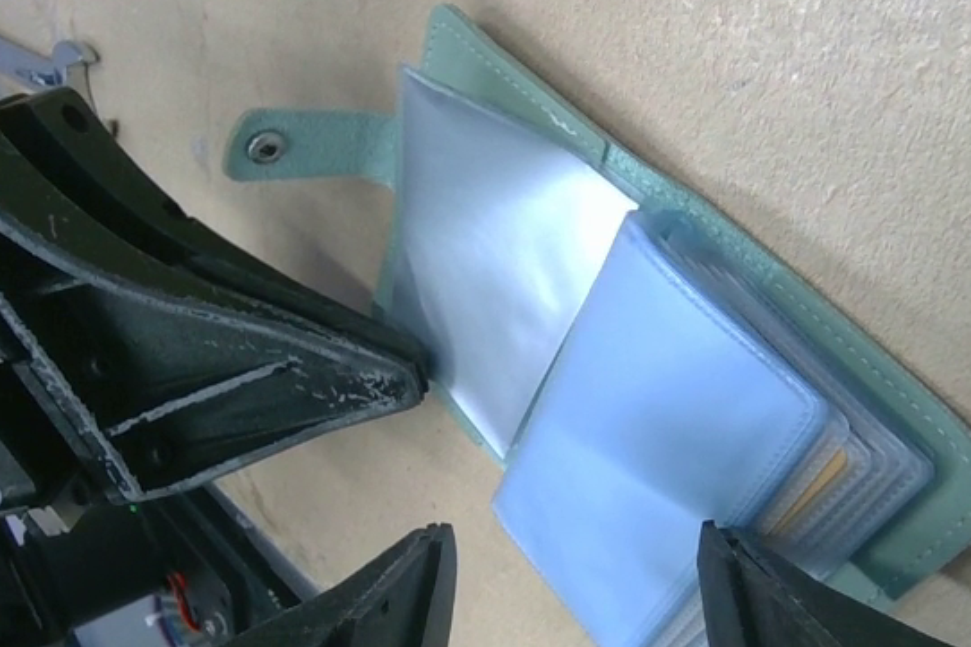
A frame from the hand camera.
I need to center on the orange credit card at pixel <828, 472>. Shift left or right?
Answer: Looks like right.
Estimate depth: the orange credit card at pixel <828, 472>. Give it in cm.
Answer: Approximately 13.5 centimeters.
